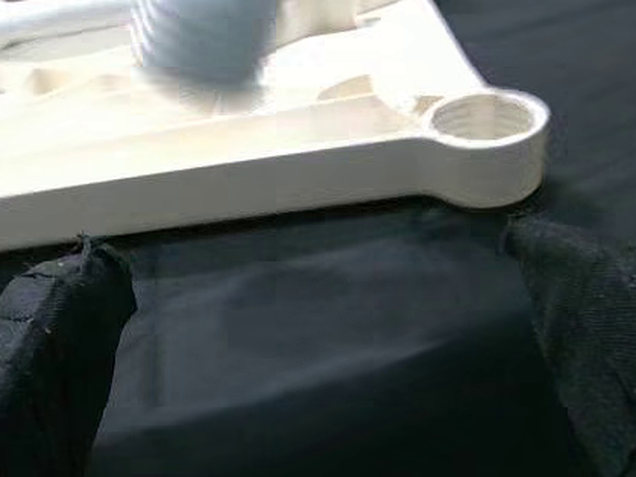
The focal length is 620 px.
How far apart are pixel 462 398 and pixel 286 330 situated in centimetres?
7.0

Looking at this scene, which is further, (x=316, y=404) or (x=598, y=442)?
(x=316, y=404)

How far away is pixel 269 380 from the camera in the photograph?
0.759ft

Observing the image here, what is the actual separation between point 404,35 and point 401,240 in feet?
0.730

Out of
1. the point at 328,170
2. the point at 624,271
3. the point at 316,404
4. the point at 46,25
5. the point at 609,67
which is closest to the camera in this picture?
the point at 624,271

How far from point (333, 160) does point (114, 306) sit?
0.670 feet

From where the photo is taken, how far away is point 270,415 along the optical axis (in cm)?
22.3

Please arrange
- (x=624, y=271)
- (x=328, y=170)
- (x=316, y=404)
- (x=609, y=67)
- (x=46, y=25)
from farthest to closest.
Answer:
(x=46, y=25)
(x=609, y=67)
(x=328, y=170)
(x=316, y=404)
(x=624, y=271)

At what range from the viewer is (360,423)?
227mm

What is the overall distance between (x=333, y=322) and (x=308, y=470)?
5.4cm

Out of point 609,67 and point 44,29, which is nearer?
point 609,67

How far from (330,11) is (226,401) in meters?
0.366

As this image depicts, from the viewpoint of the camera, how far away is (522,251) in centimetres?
10.6

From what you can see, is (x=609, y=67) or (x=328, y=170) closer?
(x=328, y=170)

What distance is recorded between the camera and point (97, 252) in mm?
92

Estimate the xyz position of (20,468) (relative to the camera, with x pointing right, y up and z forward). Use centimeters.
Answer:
(-3.2, -2.5, 6.6)

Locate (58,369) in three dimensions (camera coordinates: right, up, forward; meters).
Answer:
(-0.031, -0.016, 0.075)

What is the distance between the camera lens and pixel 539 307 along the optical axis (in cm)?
10.1

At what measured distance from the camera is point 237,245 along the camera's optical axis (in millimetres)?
295

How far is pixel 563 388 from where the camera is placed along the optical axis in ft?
0.307

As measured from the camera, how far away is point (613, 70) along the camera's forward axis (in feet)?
1.236

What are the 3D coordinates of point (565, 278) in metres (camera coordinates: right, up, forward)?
(0.036, -0.006, 0.093)

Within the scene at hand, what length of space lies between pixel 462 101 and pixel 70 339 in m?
0.260
